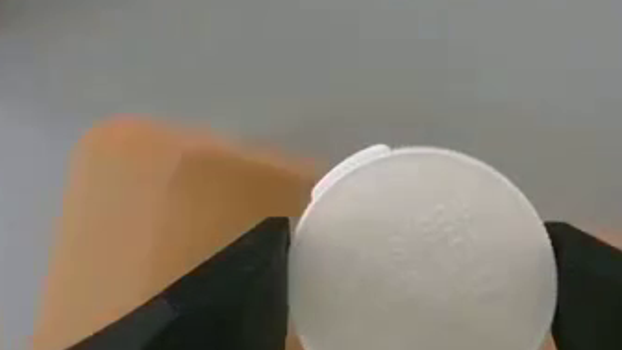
Q1. Measured from the camera, is pixel (541, 332) farther than pixel (34, 4)?
A1. Nope.

Q2. Does the camera see pixel (161, 37) from a shorter distance than pixel (298, 302)?
A2. Nope.

Q3. Say the depth of pixel (574, 102).
A3. Roughly 10.3 in.

Q4. what depth is pixel (197, 252) at
A4. Roughly 9.8 in.

Q5. Guess how far pixel (6, 136) is from the lens.
A5. Roughly 12.6 in.

